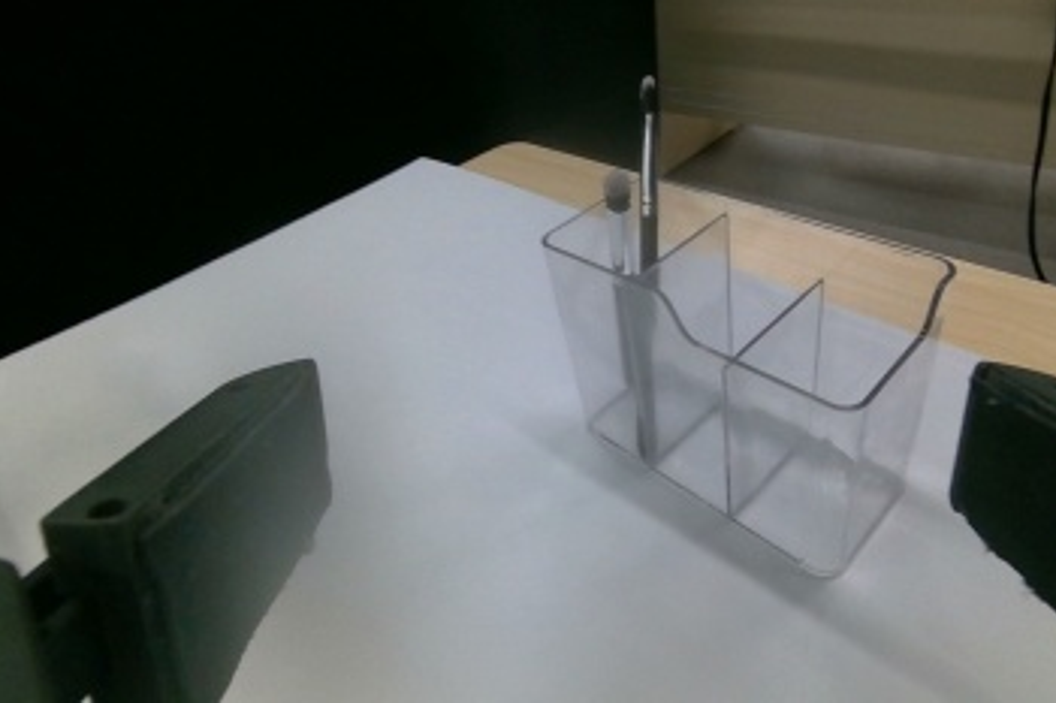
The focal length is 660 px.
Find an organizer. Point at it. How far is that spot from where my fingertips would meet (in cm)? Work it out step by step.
Where the fingertips would meet: at (630, 377), depth ≈ 11.2 cm
Organizer: at (749, 351), depth ≈ 21.2 cm
Ahead = object depth - fingertip depth = 21.2 - 11.2 = 10.0 cm
Right of the fingertips ≈ 4.7 cm
Down from the fingertips ≈ -0.2 cm
Distance = √(ahead² + right² + down²) = √(10.0² + 4.7² + (-0.2)²) = 11.1 cm
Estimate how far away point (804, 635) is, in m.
0.215
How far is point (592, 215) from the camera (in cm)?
25.9
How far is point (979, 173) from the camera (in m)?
1.657
